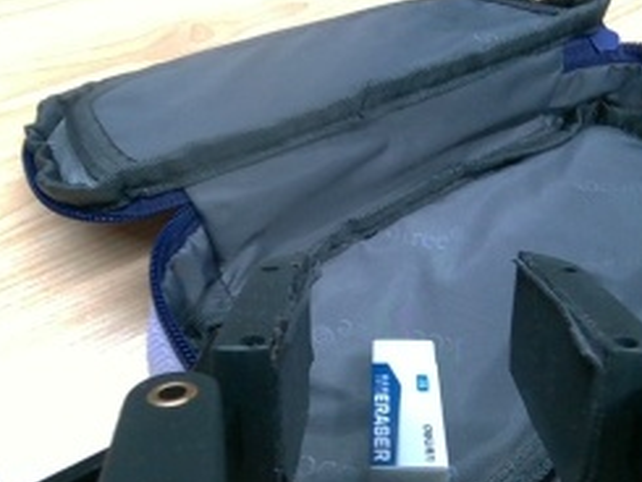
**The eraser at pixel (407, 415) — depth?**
13.6 cm.

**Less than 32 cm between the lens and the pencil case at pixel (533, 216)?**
Yes.

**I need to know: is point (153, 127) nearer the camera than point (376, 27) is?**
Yes.

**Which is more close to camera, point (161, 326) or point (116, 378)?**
Point (161, 326).

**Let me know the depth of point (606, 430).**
7.0 cm.

